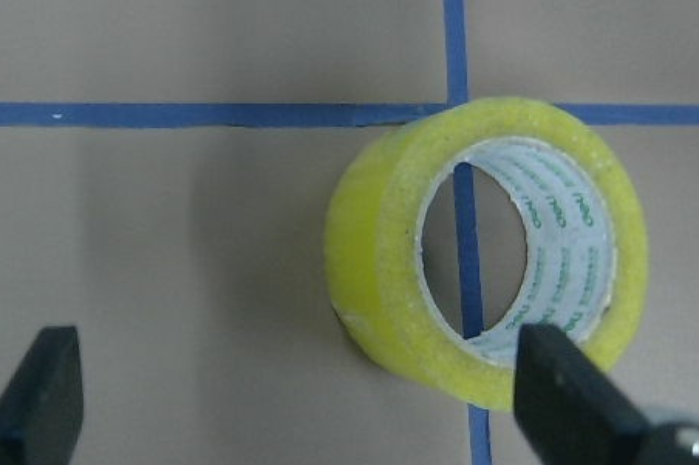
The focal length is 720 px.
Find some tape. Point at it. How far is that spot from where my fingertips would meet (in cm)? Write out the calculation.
Where the fingertips would meet: at (296, 344), depth ≈ 15.9 cm
Tape: at (569, 190), depth ≈ 27.8 cm
Forward = object depth − fingertip depth = 27.8 − 15.9 = 11.9 cm
Right of the fingertips ≈ 11.4 cm
Down from the fingertips ≈ -3.0 cm
Straight-line distance = √(forward² + right² + down²) = √(11.9² + 11.4² + (-3.0)²) = 16.8 cm
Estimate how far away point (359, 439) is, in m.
0.285
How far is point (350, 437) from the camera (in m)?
0.284
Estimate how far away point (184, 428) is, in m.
0.268
